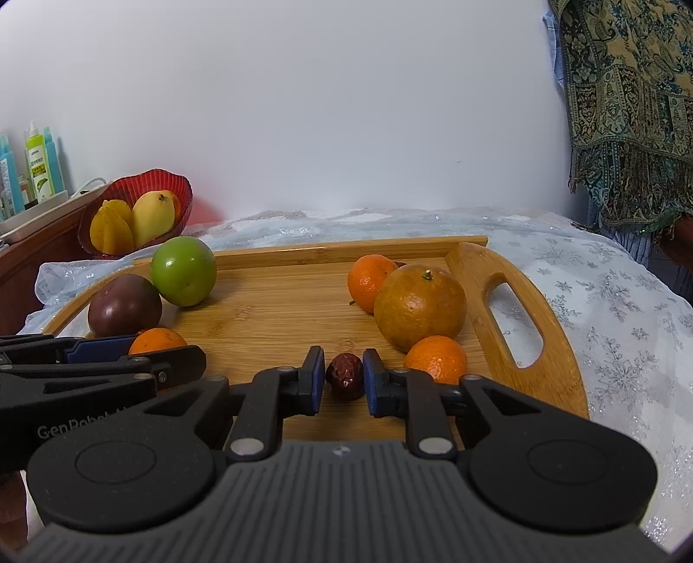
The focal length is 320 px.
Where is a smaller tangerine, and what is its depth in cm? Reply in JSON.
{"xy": [438, 356], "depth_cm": 13.3}
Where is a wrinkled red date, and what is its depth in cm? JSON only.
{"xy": [345, 372], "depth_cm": 15.5}
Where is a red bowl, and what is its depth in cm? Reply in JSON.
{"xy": [128, 188], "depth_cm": 51.1}
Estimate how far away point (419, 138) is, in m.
0.520
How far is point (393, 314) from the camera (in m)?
0.168
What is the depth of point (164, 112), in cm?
51.0
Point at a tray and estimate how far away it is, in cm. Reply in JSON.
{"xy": [275, 302], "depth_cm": 25.0}
